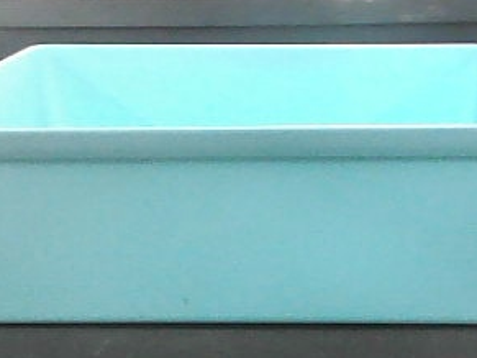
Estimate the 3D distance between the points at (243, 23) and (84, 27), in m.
0.22
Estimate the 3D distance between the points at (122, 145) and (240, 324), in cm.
10.3
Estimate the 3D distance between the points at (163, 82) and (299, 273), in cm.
25.4
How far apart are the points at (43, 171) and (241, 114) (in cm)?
24.3
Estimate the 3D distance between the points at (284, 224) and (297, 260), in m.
0.02
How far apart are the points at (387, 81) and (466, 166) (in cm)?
23.3
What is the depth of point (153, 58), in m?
0.57
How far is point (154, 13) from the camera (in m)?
1.10
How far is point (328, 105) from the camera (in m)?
0.57
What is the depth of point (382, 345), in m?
0.38
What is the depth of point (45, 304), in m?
0.39
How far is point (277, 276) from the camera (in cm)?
38.4
